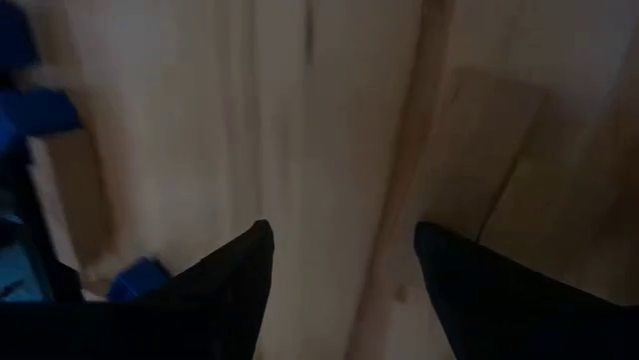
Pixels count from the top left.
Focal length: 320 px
Relative to where the gripper currently aims, the wooden block at <65, 169> lies 0.16 m left and 0.00 m up.
The forward offset of the wooden block at <65, 169> from the gripper's fingertips along the gripper's pointing direction is 0.08 m.
